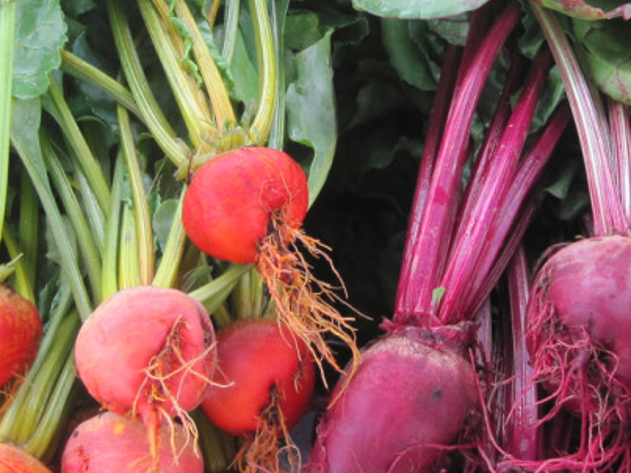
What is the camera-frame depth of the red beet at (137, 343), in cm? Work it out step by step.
Edges: (75, 351), (216, 351)
Physical size across the view ~ 5.6 cm
Size in the image = 216 - 75 = 141 px
Focal length ~ 1320 px
Distance from the camera = focal length * physical size / size in the image = 1320 * 5.6 / 141 = 52.4 cm
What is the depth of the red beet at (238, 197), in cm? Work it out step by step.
Edges: (182, 205), (308, 204)
Physical size across the view ~ 5.3 cm
Size in the image = sqrt((308 - 182)**2 + (205 - 204)**2) = 126 px
Distance from the camera = focal length * physical size / size in the image = 1320 * 5.3 / 126 = 55.5 cm
